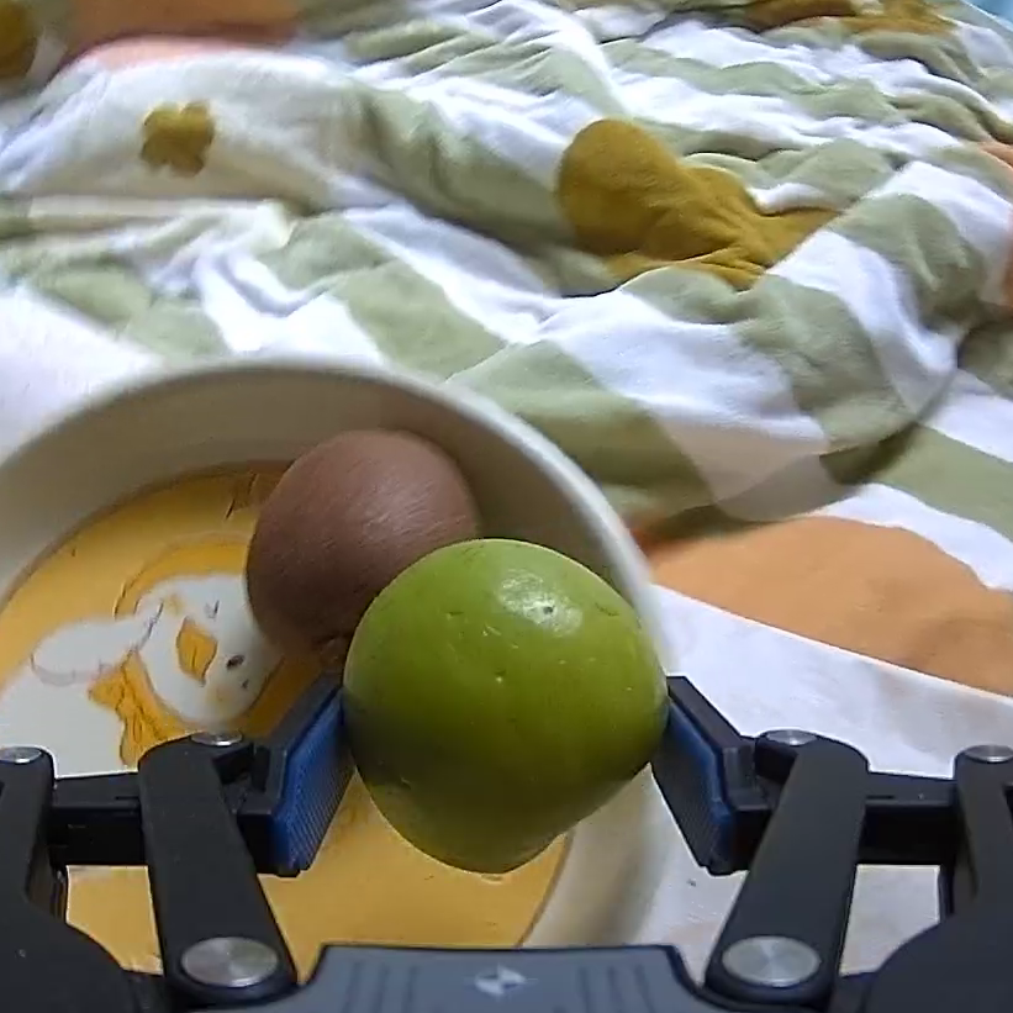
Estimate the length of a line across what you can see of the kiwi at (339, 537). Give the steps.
Physical size: about 5.6 cm
Endpoints: (252, 610), (443, 451)
Size in pixels = sqrt((443 - 252)^2 + (610 - 451)^2) = 249 px
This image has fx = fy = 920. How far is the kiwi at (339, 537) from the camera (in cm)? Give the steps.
Depth = focal length * physical size / size in pixels = 920 * 5.6 / 249 = 20.7 cm
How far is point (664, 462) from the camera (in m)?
0.425
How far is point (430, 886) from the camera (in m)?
0.182
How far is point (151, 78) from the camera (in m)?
0.651
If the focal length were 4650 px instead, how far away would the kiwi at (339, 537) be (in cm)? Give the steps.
Depth = focal length * physical size / size in pixels = 4650 * 5.6 / 249 = 104.6 cm
